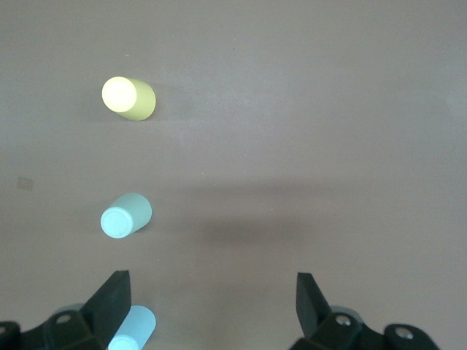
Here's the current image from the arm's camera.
Input: Suppose you stand behind the camera facing the same way. Which shoulder, left or right, is the light blue cup at 130,213 farther from?
Output: right
Input: If grasping right here misses the light blue cup at 130,213, was the gripper too far to the right or left in the camera view?
Output: right
Input: Which side edge, left or right, would the yellow cup at 127,96 leave the frame through if it took the longest horizontal path out?
Output: right
Input: Suppose the planner mirrors the frame horizontally. Which side, right or left, holds the yellow cup at 127,96?
Output: right
